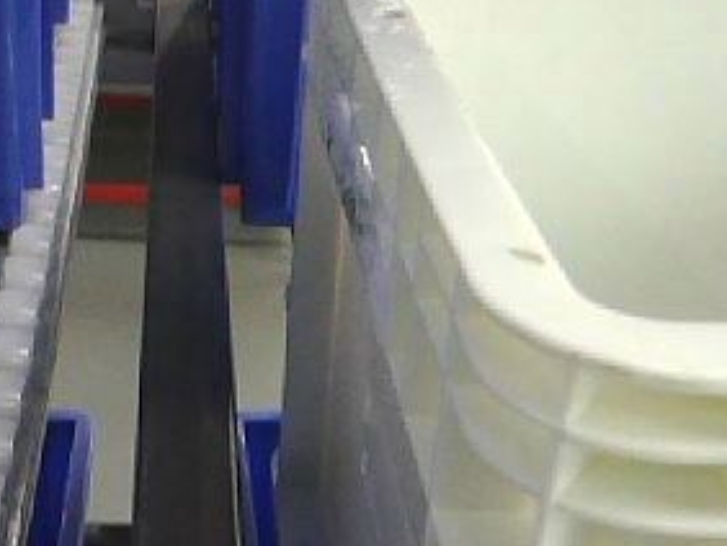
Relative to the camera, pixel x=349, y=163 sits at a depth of 11.5 inches.
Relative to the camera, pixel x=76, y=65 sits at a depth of 37.3 inches.
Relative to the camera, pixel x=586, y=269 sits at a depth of 18.6 inches.
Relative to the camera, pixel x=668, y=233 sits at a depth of 18.6 inches.
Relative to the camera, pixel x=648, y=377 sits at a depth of 6.2 inches.
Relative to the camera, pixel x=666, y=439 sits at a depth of 6.4 inches.
